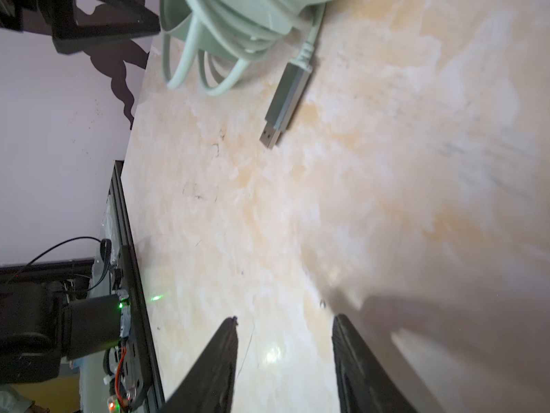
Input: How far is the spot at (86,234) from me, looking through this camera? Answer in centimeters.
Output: I'd say 58.3 centimeters.
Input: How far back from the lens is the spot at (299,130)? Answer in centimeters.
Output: The spot at (299,130) sits about 12.9 centimeters away.
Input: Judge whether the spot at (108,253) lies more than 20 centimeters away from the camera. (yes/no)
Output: yes
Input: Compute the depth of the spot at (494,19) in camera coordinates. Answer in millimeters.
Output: Around 70 millimeters.
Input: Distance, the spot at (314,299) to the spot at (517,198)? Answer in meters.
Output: Just about 0.087 meters.
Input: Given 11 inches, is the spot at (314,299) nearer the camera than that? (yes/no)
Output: yes
